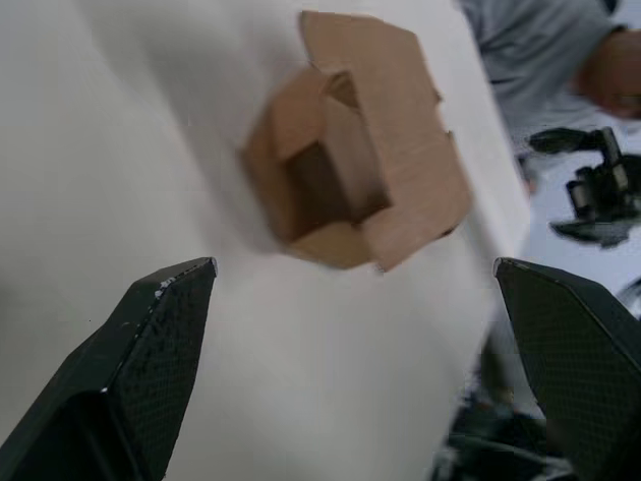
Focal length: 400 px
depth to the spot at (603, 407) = 63 millimetres.
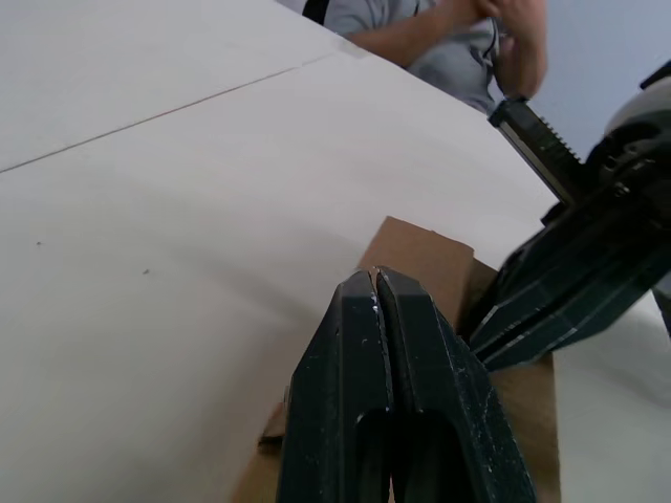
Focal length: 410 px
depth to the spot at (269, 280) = 191 millimetres.
